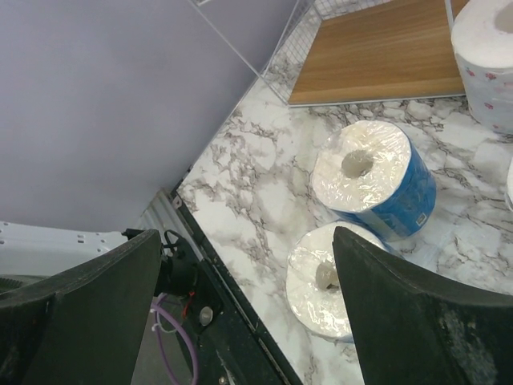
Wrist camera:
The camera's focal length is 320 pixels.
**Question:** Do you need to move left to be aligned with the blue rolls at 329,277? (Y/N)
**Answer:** N.

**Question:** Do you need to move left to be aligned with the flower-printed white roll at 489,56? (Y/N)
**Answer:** N.

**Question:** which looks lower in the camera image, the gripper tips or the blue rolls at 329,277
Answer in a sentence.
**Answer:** The blue rolls at 329,277 is lower in the camera image.

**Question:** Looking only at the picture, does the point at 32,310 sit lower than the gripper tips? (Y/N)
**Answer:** Y.

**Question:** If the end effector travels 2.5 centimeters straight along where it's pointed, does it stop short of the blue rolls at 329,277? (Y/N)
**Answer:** Y.

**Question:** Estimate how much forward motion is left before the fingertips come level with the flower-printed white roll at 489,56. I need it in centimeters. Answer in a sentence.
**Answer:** The forward distance from the fingertips along the approach axis to the flower-printed white roll at 489,56 is 18.5 centimeters.

